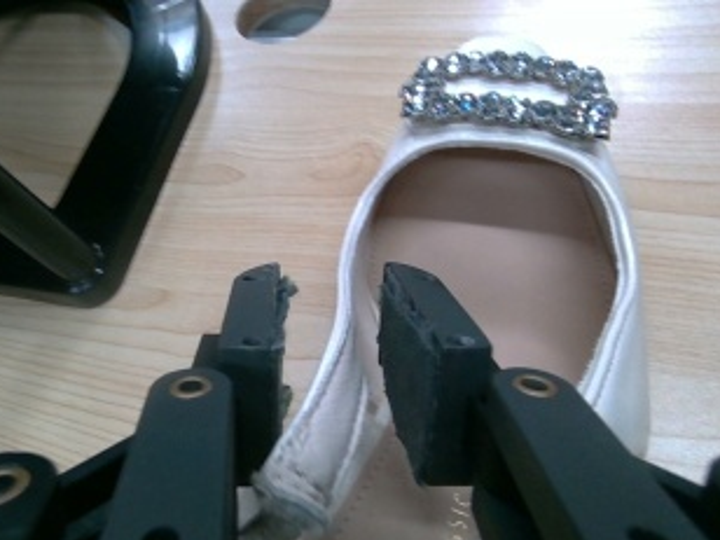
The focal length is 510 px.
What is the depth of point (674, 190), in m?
0.161
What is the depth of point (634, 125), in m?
0.176
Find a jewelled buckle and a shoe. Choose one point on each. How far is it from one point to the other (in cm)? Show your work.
Jewelled buckle: at (578, 120), depth ≈ 11.8 cm
Shoe: at (494, 206), depth ≈ 15.6 cm
Offset across the image ≈ 1.6 cm
Depth offset = 15.6 − 11.8 = 3.8 cm
Straight-line distance = √(offset across the image² + depth offset²) = √(1.6² + 3.8²) = 4.1 cm
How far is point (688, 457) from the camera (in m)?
0.127
